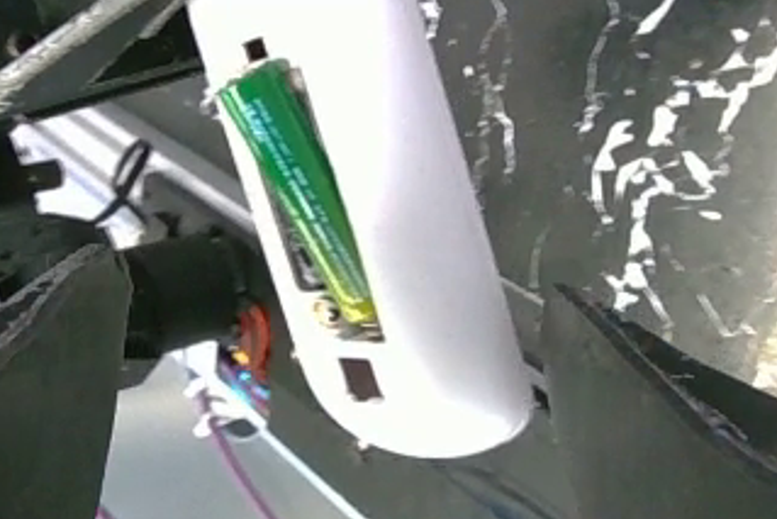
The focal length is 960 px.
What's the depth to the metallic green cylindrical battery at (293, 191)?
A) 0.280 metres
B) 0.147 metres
B
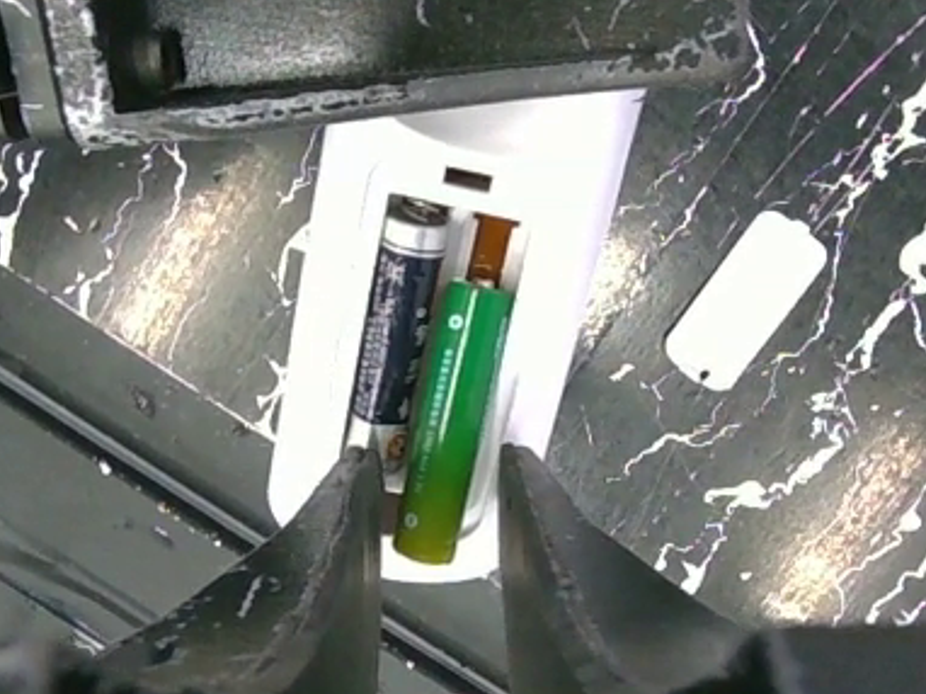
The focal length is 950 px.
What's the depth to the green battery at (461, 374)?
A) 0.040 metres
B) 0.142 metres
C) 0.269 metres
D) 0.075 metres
B
